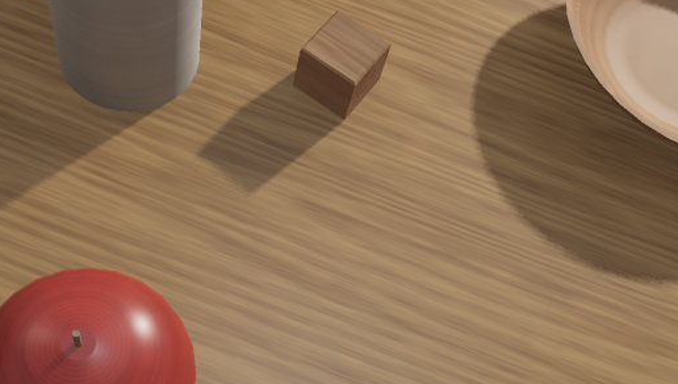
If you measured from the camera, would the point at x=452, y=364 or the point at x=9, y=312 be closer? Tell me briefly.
The point at x=9, y=312 is the nearer one.

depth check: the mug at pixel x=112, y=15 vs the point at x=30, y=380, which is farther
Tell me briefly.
The mug at pixel x=112, y=15 sits farther back.

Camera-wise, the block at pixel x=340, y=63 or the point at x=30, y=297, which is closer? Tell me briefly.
The point at x=30, y=297 is closest.

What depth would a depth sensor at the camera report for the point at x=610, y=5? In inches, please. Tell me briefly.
Approximately 20.9 inches.

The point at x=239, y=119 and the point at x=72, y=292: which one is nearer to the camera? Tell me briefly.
Looks like the point at x=72, y=292.

